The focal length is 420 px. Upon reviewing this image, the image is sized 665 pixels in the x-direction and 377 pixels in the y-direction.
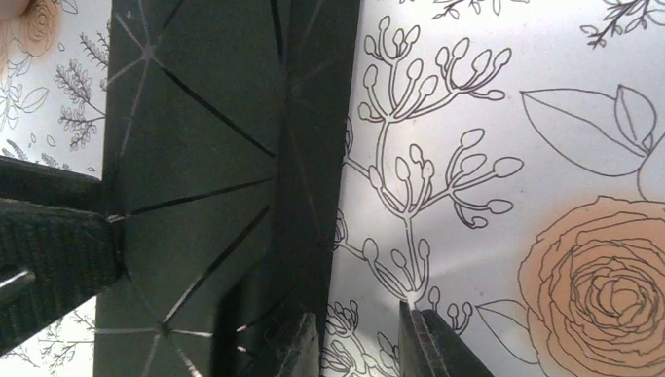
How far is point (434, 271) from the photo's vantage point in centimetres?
9.4

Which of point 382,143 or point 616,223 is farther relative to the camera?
point 382,143

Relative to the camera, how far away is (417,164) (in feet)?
0.31

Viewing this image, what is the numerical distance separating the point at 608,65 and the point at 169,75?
85 mm

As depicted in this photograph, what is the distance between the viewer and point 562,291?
0.08 meters

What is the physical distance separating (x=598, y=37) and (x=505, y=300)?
5.6 cm

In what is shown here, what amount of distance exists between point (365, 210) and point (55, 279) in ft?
0.22

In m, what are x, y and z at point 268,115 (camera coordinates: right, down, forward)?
(-0.012, -0.014, 0.083)

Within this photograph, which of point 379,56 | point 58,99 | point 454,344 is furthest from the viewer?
point 58,99

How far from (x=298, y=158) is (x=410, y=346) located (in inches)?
1.74

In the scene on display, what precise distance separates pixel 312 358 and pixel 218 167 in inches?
1.71

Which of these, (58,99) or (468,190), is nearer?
(468,190)

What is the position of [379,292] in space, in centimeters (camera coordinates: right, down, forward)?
(1.2, 2.5, 10.1)

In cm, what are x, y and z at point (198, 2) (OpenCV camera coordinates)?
(-2.6, -3.6, 8.2)

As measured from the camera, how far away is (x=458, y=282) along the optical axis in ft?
0.30

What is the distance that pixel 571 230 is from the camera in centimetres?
8.0

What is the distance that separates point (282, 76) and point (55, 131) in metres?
0.13

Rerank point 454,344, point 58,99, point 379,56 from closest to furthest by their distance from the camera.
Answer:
point 454,344 → point 379,56 → point 58,99

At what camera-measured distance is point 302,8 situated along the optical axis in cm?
8.4

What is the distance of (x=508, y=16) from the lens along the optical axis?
0.278 feet

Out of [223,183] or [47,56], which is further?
[47,56]

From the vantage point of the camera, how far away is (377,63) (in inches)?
3.94

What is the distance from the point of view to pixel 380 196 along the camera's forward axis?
3.96 inches
